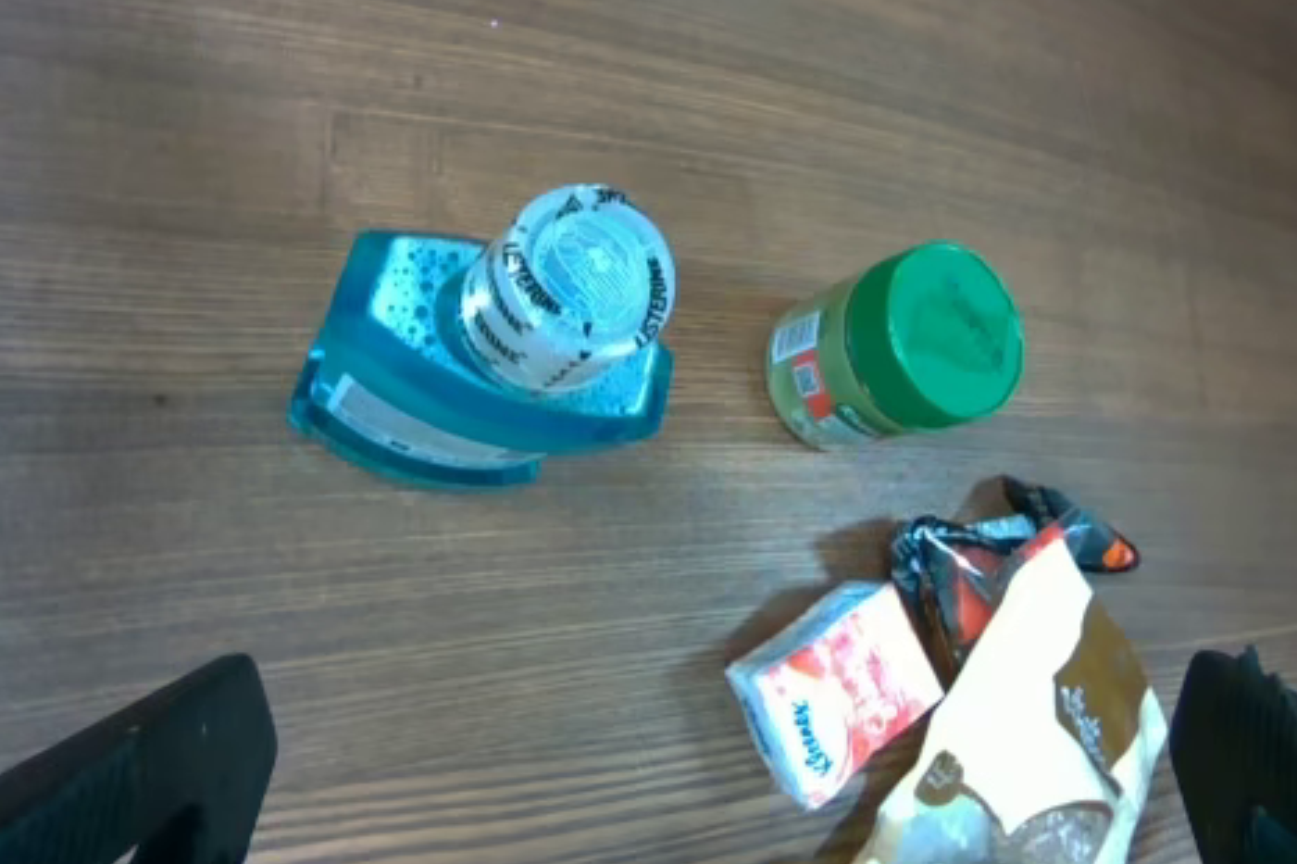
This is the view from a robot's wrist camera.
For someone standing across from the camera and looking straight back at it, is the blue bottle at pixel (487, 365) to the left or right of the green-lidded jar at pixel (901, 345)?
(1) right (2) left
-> 1
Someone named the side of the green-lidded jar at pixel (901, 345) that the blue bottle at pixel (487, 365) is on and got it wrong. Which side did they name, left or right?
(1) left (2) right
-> 2
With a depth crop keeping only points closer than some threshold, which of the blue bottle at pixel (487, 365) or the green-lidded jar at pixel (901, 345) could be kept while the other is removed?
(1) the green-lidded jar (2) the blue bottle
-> 2
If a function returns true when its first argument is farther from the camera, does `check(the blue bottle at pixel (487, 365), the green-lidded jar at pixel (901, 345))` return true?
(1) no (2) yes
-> 1
